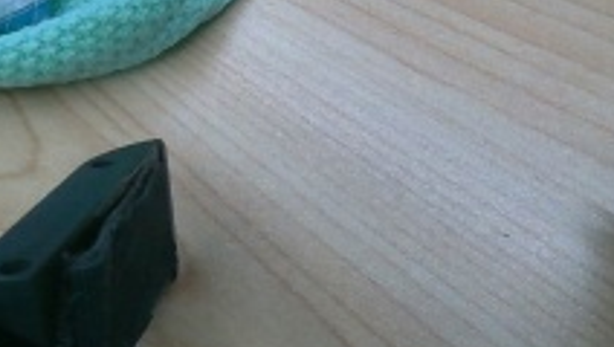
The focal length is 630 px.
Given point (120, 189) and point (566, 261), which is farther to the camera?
point (566, 261)

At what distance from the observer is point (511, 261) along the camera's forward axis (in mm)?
104

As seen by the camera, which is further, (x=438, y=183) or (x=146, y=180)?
(x=438, y=183)

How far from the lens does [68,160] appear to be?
0.389 feet

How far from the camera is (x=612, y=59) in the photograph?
118 millimetres

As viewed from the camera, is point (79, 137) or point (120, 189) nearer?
point (120, 189)

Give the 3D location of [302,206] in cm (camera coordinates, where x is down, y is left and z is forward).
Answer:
(0.6, 0.0, 11.0)

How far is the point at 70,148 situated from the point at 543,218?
8.6 centimetres

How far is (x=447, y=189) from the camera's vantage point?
11.0cm

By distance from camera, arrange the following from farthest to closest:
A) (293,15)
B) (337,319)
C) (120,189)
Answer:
(293,15), (337,319), (120,189)

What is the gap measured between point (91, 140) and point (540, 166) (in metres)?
0.082

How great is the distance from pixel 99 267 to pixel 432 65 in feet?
0.252

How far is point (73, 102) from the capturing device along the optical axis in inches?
4.86

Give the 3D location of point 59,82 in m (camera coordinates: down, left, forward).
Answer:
(-0.017, 0.046, 0.121)

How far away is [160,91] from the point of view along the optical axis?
0.123m

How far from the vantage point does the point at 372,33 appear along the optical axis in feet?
0.408

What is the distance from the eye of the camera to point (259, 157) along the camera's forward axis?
0.378 ft

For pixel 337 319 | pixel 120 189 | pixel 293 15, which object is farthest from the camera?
pixel 293 15

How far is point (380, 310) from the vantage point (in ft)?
0.336

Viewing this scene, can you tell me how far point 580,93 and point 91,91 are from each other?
94 millimetres

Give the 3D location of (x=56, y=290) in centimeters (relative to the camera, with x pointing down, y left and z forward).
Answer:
(1.1, 2.4, 6.5)

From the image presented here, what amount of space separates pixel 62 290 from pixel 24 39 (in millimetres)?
66
